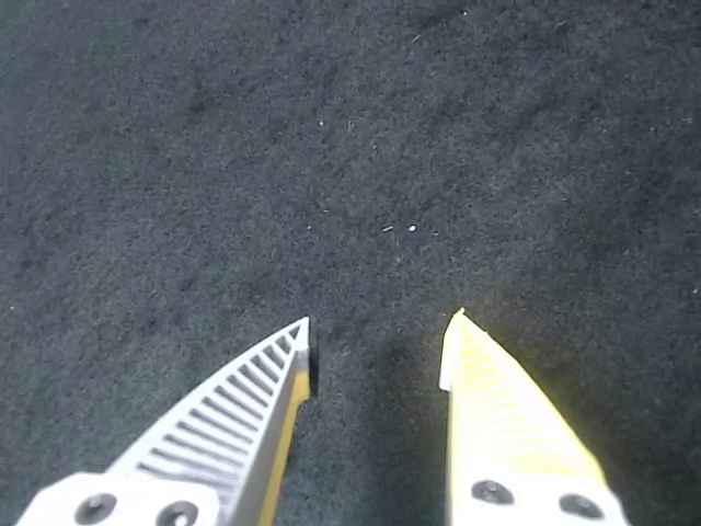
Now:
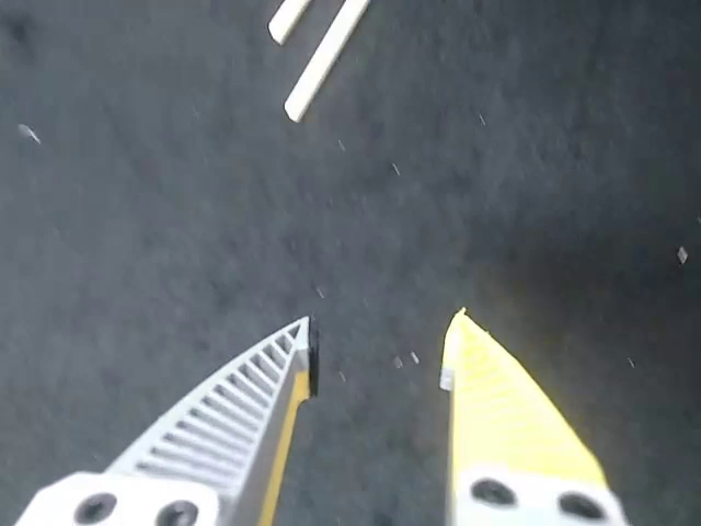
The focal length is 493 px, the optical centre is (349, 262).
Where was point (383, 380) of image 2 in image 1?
[357, 264]
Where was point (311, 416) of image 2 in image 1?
[243, 289]
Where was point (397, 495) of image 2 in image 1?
[318, 430]
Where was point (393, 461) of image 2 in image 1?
[331, 378]
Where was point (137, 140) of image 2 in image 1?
out of view
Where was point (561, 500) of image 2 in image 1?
on the gripper
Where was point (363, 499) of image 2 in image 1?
hidden
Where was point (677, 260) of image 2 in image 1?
out of view
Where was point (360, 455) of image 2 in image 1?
hidden
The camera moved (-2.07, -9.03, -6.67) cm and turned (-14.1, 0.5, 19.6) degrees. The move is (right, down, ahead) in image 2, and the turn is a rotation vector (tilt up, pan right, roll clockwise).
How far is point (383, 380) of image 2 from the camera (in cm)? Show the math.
In image 1: (357, 264)
Lens distortion: small
Corrected for the turn = (357, 264) rotated by (14.1, -0.5, -19.6) degrees = (332, 141)
Disparity in y = 141 - 380 = -239 px
Pixels from centre = 141 - 262 = -121 px
Depth = (focal length · move down - pixels from centre · move ahead) / disparity = (493 · (-9.03) - (-121) · (-6.67)) / (-239) = (-4451.79 - 807.07) / (-239) = -5258.86 / (-239) = 22.0 cm
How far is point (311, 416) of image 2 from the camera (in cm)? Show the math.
In image 1: (243, 289)
Lens distortion: small
Corrected for the turn = (243, 289) rotated by (14.1, -0.5, -19.6) degrees = (232, 204)
Disparity in y = 204 - 416 = -212 px
Pixels from centre = 204 - 262 = -58 px
Depth = (focal length · move down - pixels from centre · move ahead) / disparity = (493 · (-9.03) - (-58) · (-6.67)) / (-212) = (-4451.79 - 386.86) / (-212) = -4838.65 / (-212) = 22.8 cm
